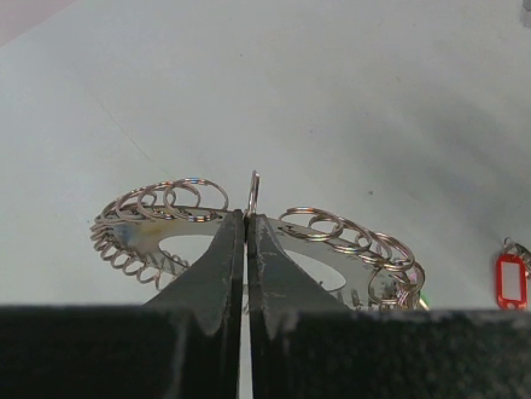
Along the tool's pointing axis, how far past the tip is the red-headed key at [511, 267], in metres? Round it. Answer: 0.10
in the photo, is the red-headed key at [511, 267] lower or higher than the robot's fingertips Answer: lower
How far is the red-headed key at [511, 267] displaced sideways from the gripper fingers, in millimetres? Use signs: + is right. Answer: +215
